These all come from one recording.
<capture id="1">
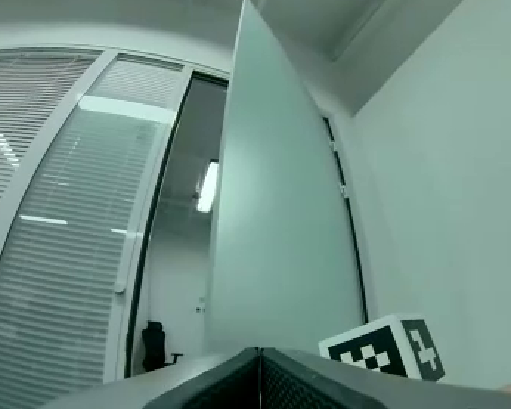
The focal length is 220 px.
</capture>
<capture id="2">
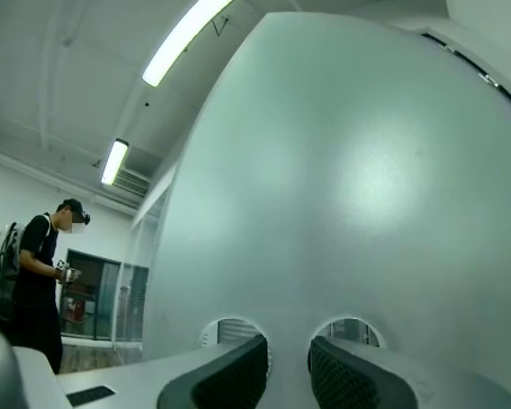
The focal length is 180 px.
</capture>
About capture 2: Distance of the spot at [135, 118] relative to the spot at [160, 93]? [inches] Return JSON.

{"result_in": 28.1}

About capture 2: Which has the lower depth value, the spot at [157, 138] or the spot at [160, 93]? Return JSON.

{"result": "spot at [160, 93]"}

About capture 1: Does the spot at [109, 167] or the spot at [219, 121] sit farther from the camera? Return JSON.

{"result": "spot at [219, 121]"}

